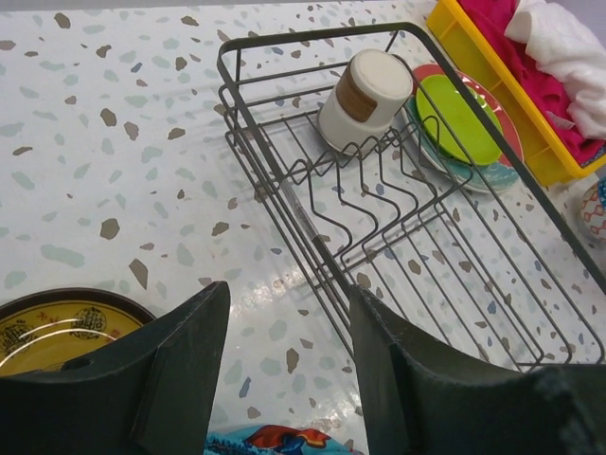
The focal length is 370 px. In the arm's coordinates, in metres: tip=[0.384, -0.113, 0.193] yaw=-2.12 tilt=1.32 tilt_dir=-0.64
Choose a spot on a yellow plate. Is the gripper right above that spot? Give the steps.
Yellow plate: at (49, 327)
Going straight down, the gripper lands at: (219, 353)
Offset right in the image ≈ -0.122 m
Offset up in the image ≈ 0.010 m
Image right, in the arm's axes = (cos(yaw), sin(yaw)) = (cos(-2.12), sin(-2.12)) = (-0.522, -0.853)
Image up, in the arm's axes = (-sin(yaw), cos(yaw)) = (0.853, -0.522)
Move = offset right · image right + offset up · image up = -0.122 · (-0.522, -0.853) + 0.010 · (0.853, -0.522) = (0.072, 0.099) m
New position = tip + move = (0.384, -0.113) + (0.072, 0.099) = (0.456, -0.014) m
Length of the move = √(0.072² + 0.099²) = 0.122 m
Lined up (within 0.02 m)? 0.122 ≥ 0.02, so no
